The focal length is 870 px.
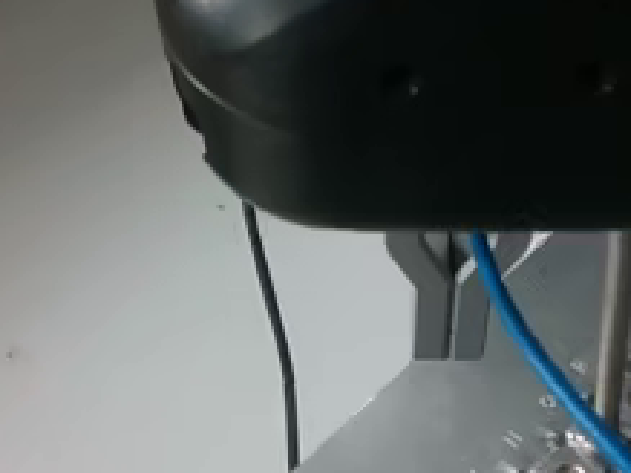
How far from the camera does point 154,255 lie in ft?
4.736

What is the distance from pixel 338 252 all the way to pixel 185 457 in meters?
0.420

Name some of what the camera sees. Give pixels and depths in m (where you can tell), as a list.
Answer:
- thin post (618, 312): 0.235 m
- cable (606, 448)

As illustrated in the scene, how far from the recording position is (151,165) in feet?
5.316

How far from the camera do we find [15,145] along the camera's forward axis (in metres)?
1.745

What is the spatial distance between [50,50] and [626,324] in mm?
1927

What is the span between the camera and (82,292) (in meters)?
1.408

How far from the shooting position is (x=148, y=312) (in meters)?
1.351

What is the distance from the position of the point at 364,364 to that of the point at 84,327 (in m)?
0.438

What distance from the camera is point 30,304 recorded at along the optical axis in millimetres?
1411

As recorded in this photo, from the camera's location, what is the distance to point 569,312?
0.321 m

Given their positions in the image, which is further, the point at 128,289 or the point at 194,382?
the point at 128,289

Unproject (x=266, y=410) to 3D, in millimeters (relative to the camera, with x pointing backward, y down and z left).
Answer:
(-1175, 235, 66)

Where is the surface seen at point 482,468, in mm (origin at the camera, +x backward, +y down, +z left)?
(-280, 76, -55)

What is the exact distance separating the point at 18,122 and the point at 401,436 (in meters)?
1.650

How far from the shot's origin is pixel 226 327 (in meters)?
1.300

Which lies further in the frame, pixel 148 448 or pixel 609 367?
pixel 148 448

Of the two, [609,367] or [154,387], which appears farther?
[154,387]
